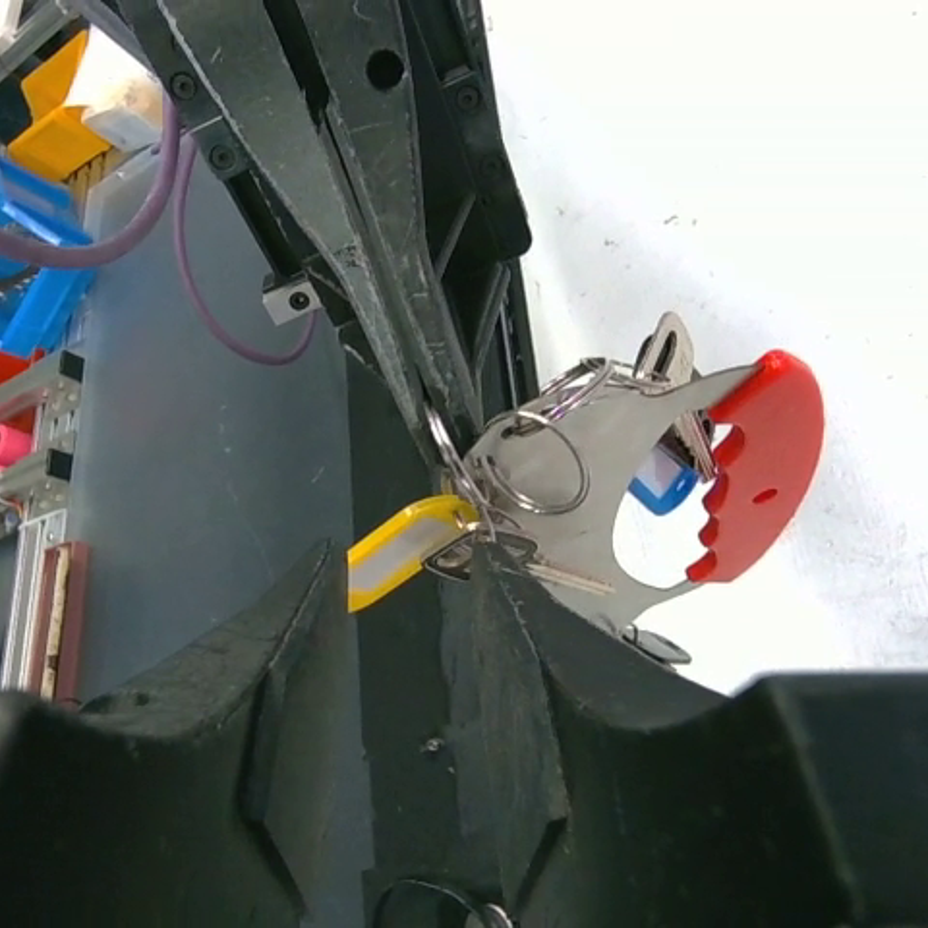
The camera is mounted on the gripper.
In a vertically flipped version of this photo, is the red grip at (766, 459) on the right or left? right
If the yellow key at (389, 555) should be pushed toward the red grip at (766, 459), do the fingers go on its right or left side in the camera image? left
